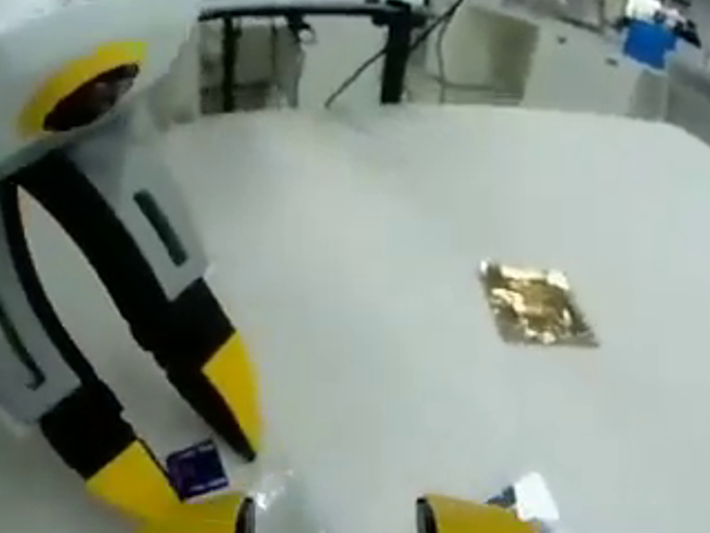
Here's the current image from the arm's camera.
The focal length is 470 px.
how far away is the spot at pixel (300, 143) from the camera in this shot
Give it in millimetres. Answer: 420 millimetres
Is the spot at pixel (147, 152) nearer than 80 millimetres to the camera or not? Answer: no
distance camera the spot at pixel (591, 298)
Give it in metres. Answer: 0.28 metres
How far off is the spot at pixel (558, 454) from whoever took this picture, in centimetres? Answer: 18 centimetres
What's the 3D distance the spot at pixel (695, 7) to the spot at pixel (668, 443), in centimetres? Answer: 523 centimetres
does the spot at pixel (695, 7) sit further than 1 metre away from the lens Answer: yes
